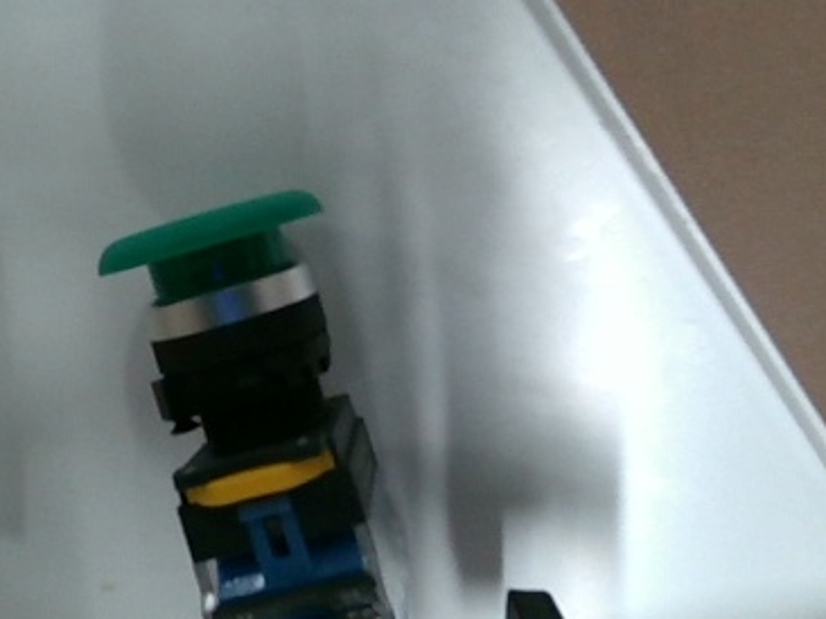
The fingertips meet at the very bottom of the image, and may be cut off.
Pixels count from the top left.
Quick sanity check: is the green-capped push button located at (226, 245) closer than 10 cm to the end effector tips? yep
